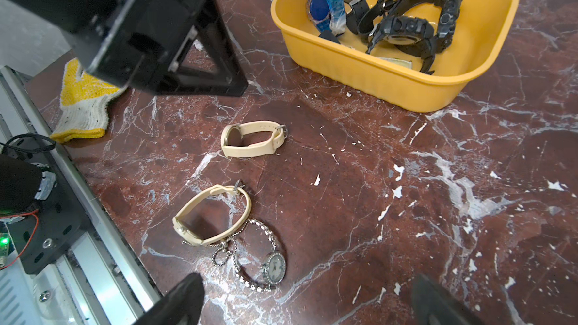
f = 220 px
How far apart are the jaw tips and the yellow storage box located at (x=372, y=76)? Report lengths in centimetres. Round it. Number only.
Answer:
20
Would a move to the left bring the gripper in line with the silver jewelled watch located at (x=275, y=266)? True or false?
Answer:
True.
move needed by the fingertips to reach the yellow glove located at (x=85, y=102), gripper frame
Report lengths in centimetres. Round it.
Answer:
33 left; 1 up; 26 forward
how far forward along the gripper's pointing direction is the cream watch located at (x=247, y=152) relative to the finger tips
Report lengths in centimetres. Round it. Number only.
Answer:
16
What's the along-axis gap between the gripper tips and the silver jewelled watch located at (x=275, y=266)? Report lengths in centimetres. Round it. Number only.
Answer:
8
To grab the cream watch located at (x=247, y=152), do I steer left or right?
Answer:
left
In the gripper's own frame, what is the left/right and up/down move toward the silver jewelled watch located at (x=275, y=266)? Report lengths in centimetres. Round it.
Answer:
3 left; 9 down
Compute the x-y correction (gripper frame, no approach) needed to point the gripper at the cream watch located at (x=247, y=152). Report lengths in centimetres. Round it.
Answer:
7 left; 2 down
